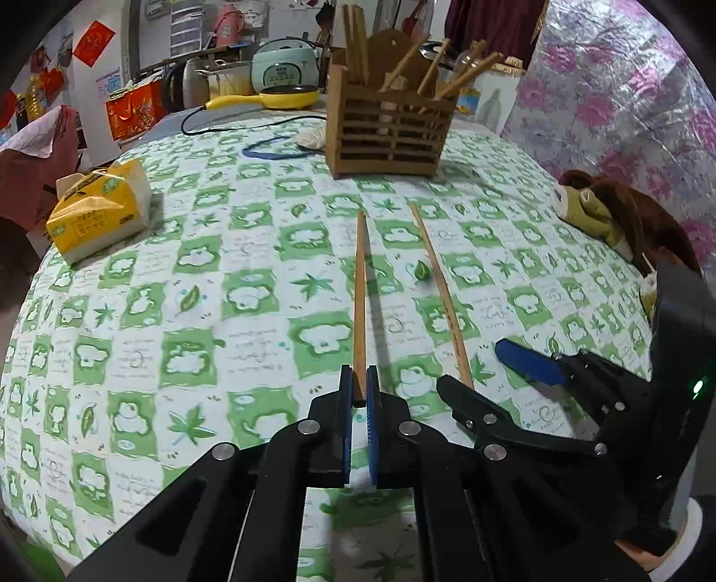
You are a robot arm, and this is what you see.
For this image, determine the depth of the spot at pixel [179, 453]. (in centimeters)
11.5 centimeters
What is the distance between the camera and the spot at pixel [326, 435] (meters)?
0.078 meters
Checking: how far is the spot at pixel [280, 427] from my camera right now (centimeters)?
13.8 centimeters
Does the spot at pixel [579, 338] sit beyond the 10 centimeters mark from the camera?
yes
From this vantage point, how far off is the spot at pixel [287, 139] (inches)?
14.3 inches
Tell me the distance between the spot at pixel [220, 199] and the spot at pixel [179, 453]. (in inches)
9.7 inches
